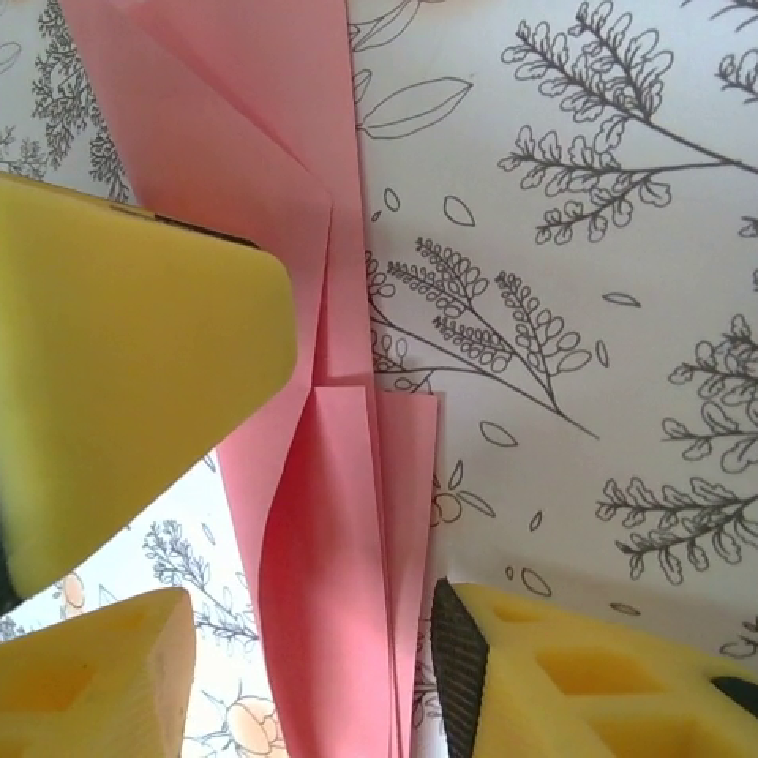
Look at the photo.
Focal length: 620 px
Sideways move to line up with the folded layers at pixel <337, 553>, please.
Answer:
right 0.4 cm
How far must the end effector move forward until its tips are level with the folded layers at pixel <337, 553>?
Answer:
2.0 cm
